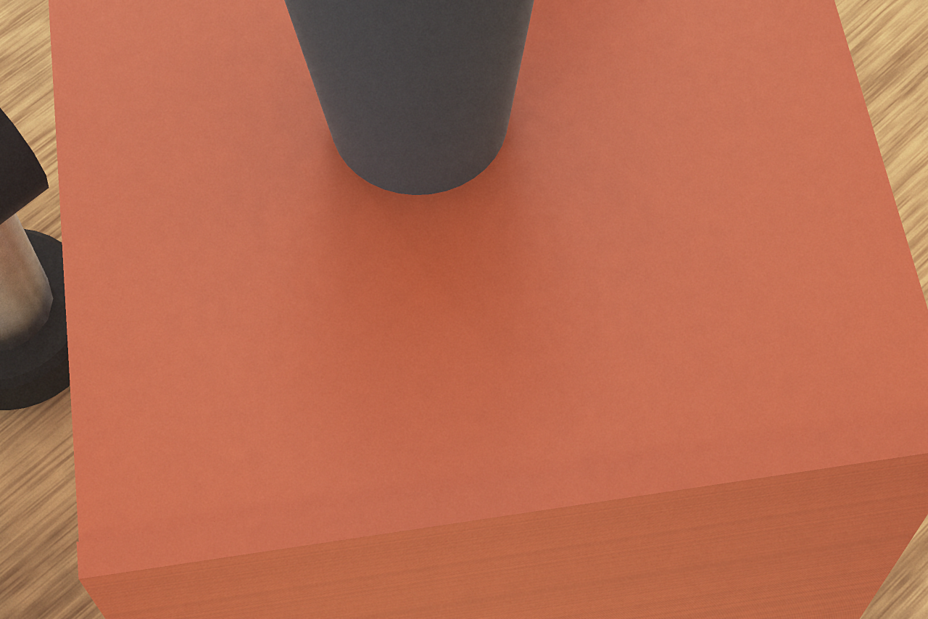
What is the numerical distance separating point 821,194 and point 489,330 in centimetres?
10.1

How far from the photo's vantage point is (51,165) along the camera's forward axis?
3.373ft

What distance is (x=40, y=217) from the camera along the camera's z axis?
3.322ft

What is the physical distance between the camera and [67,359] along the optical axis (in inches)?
36.98

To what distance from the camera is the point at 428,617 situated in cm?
51.6

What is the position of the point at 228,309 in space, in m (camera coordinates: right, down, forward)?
(-0.064, 0.000, 0.475)

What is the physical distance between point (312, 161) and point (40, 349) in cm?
48.1

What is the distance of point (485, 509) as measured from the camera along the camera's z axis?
448mm

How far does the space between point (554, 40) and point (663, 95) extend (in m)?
0.04

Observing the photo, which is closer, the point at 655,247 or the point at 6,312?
the point at 655,247

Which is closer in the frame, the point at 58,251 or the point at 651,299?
the point at 651,299

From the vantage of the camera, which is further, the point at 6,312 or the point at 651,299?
the point at 6,312

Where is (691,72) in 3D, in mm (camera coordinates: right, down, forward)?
(66, -69, 508)

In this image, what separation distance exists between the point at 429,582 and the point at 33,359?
0.50m

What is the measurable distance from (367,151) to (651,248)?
3.23 inches

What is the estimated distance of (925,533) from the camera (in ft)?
3.02

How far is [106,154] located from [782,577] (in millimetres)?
237

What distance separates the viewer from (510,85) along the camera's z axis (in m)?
0.46

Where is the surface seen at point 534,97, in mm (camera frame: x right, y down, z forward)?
(20, -61, 504)

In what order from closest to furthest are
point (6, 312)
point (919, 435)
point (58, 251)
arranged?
point (919, 435) < point (6, 312) < point (58, 251)

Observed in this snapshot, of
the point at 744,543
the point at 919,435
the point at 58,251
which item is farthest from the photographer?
the point at 58,251

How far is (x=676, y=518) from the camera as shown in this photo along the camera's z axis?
1.541ft

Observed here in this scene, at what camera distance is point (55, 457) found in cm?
94.6
